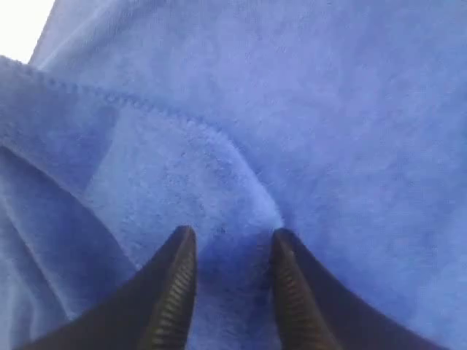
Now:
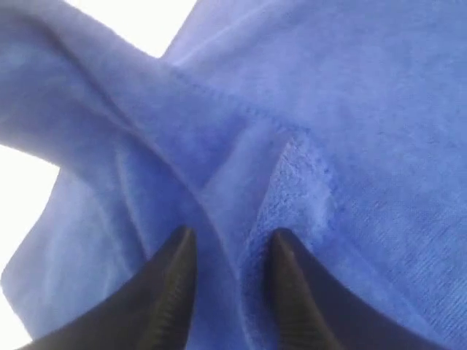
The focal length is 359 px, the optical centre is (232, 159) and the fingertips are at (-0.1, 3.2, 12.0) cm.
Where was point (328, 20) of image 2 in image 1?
[187, 9]
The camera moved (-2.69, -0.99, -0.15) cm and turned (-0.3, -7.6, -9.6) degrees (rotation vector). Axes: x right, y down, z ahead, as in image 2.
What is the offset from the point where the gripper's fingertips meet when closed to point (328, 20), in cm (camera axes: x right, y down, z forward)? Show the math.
Match in image 1: (187, 9)
Lens distortion: small
Corrected for the turn = (187, 9) rotated by (0.3, 7.6, 9.6) degrees = (260, 6)
Shift in x = 260 - 328 = -68 px
Pixels from centre = 260 - 232 = 28 px
Depth = (focal length * move right - pixels from centre * move ahead) / shift = (359 * (-2.69) - 28 * (-0.15)) / (-68) = (-965.71 - (-4.2)) / (-68) = -961.51 / (-68) = 14.1 cm
Right of the camera = (x - centre x) * depth / focal length = (328 - 232) * 14.1 / 359 = 3.8 cm
Down from the camera = (y - centre y) * depth / focal length = (20 - 159) * 14.1 / 359 = -5.5 cm
From the fingertips = (right, down, depth) - fingertips = (3.8, -5.5, 14.1) - (-0.1, 3.2, 12.0) = (3.9, -8.7, 2.1) cm
Between the fingers? no
